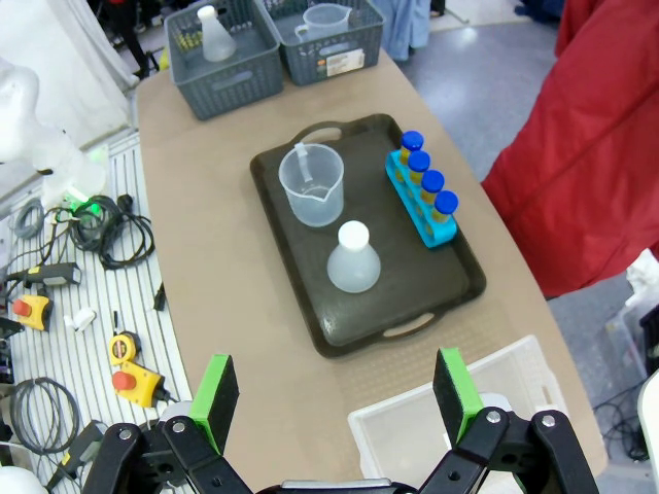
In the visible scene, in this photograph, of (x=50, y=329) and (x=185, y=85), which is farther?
(x=50, y=329)

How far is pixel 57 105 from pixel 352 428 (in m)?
2.027

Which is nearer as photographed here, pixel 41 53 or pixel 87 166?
pixel 87 166

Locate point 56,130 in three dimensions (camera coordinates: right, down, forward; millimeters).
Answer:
(-640, -290, 674)

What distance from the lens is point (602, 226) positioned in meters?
0.490

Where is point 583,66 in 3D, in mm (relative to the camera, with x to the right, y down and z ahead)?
(381, -284, 421)

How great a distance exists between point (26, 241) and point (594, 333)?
2202mm

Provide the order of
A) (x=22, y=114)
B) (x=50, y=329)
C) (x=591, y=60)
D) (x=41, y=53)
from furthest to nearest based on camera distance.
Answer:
(x=41, y=53) → (x=50, y=329) → (x=22, y=114) → (x=591, y=60)

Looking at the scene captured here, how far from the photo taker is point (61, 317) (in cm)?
74.4

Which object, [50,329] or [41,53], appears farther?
[41,53]

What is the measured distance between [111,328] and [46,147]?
0.440 metres

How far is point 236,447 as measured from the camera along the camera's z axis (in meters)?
0.514

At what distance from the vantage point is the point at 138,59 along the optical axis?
6.183 ft

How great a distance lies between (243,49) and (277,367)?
742 millimetres

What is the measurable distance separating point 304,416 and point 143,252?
1.739ft

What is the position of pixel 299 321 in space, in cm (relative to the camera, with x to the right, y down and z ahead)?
(-4.9, 10.5, 58.1)

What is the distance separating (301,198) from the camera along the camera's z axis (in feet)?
1.727

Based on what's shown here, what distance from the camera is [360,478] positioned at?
0.490m

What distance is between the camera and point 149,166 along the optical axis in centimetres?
71.5

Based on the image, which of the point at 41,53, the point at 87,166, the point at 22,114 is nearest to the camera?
the point at 22,114

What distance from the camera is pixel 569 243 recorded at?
0.568m

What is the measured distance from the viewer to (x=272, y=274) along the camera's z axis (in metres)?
0.612

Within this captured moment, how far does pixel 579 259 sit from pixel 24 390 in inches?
49.92
